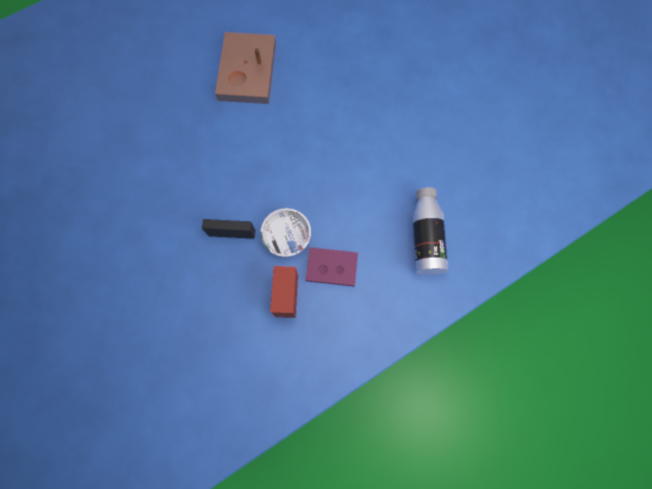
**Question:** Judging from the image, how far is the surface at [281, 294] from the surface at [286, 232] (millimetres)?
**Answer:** 120

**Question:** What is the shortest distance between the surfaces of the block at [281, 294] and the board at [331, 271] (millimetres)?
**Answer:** 11

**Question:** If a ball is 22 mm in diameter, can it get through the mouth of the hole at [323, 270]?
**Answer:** no

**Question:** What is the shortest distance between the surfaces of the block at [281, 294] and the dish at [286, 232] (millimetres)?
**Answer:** 24

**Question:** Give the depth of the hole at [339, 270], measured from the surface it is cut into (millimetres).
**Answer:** 4

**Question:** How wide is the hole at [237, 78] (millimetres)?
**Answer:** 31

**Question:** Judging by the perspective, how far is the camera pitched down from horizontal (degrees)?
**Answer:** 74

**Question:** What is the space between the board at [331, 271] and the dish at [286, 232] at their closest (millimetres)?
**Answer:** 5

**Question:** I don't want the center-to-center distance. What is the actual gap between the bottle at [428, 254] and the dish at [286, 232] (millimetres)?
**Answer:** 154

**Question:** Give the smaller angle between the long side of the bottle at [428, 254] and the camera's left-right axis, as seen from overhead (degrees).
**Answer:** 90

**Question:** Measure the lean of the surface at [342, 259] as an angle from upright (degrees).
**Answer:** 90

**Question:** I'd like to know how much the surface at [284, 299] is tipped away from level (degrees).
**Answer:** 0

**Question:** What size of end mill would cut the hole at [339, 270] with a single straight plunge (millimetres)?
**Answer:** 13

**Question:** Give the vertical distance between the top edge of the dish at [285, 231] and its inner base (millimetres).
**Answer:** 17

